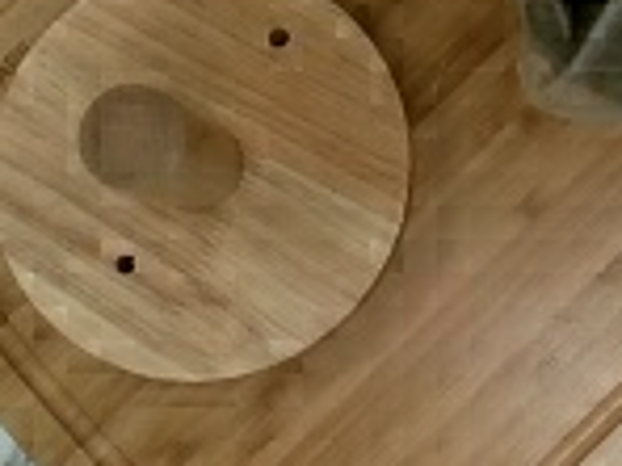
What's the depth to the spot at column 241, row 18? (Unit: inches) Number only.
17.3
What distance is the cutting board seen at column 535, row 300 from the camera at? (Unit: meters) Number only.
0.438
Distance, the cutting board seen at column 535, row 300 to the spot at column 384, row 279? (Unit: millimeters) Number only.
52
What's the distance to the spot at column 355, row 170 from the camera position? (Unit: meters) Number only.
0.427
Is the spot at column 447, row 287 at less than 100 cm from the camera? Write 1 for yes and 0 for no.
1
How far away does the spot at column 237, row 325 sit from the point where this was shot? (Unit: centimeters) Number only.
43.1
